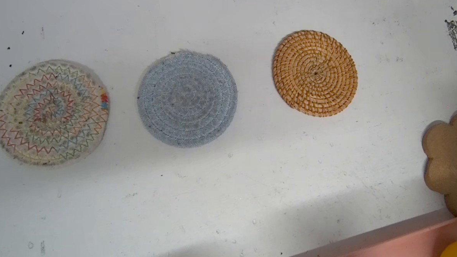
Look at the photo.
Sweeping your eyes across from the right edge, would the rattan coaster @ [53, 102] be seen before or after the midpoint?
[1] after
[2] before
[1]
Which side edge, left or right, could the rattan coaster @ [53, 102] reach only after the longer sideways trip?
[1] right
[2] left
[1]
